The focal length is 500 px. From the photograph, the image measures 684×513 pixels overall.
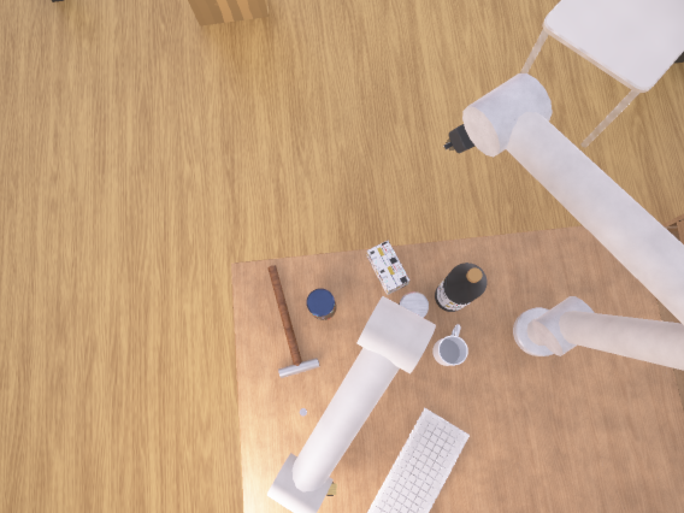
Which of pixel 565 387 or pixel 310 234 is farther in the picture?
pixel 310 234

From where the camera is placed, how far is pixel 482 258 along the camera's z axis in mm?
1424

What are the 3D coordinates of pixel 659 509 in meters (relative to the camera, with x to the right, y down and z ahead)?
(0.780, 0.625, 1.264)

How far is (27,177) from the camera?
227.8cm

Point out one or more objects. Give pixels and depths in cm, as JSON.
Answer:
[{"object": "hammer", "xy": [289, 331], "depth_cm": 137.2}, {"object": "keyboard", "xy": [413, 483], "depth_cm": 128.4}, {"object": "bottle", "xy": [460, 287], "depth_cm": 114.7}, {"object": "mug", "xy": [450, 349], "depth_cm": 136.6}]

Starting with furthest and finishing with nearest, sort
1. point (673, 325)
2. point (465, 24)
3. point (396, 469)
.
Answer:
1. point (465, 24)
2. point (396, 469)
3. point (673, 325)

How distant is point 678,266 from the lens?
0.707 m

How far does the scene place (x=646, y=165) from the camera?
2173 mm

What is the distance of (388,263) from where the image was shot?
1358mm

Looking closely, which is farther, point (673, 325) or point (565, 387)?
point (565, 387)

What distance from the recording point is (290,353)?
136.5 cm

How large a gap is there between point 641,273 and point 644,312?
749 millimetres

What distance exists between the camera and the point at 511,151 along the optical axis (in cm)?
84.3

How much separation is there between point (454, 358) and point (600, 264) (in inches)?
18.92

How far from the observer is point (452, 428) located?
1311 millimetres

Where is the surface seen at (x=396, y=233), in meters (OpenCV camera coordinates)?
(0.231, -0.099, 2.148)

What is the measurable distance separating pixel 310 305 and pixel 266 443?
15.51 inches

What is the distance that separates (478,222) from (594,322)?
3.816 feet
